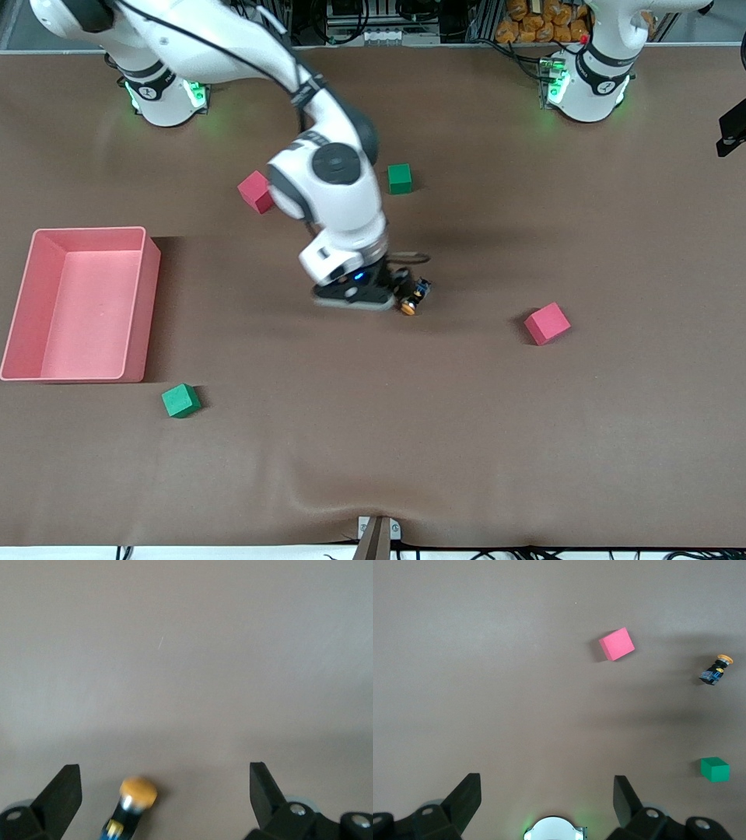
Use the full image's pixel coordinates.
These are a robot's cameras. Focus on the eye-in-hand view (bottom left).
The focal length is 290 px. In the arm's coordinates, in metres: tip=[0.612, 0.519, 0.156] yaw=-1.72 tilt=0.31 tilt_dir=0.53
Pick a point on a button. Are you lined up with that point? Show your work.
Button: pixel (134, 799)
Spot straight below the gripper: (200, 734)
Error right in the image ≈ -0.064 m
Error up in the image ≈ -0.062 m
Image right, in the arm's axes = (cos(yaw), sin(yaw)) = (cos(-1.72), sin(-1.72)) = (-0.149, -0.989)
Image up, in the arm's axes = (-sin(yaw), cos(yaw)) = (0.989, -0.149)
Move = error right × image right + error up × image up = -0.064 × (-0.149, -0.989) + (-0.062) × (0.989, -0.149) = (-0.052, 0.073) m
New position = tip + move = (0.612, 0.519) + (-0.052, 0.073) = (0.560, 0.592) m
Distance to move = √((-0.052)² + 0.073²) = 0.090 m
Lined up (within 0.02 m)? 0.090 ≥ 0.02, so no
